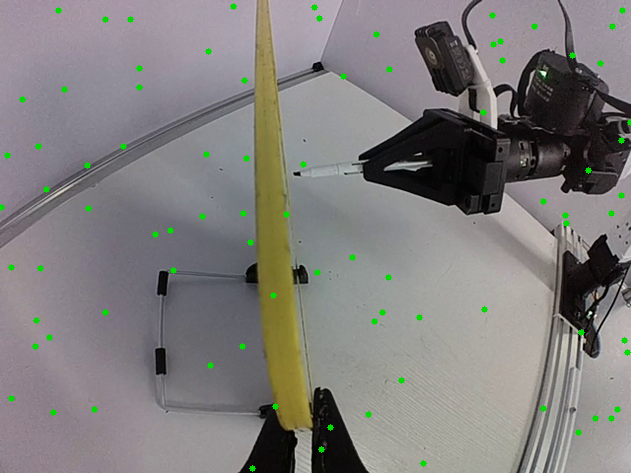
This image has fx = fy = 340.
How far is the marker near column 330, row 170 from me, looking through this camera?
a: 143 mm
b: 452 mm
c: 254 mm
c
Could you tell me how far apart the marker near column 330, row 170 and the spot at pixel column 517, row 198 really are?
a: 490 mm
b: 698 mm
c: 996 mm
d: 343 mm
b
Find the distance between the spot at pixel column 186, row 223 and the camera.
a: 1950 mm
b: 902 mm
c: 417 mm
c
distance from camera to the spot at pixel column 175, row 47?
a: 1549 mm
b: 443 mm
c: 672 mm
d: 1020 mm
b
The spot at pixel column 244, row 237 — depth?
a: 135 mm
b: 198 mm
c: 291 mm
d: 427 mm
d
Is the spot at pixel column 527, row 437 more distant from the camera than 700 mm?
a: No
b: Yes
a
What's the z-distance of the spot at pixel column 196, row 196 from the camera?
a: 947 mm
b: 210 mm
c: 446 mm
c
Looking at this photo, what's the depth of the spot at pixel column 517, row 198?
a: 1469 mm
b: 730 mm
b
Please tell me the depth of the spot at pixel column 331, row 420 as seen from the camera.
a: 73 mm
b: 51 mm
a
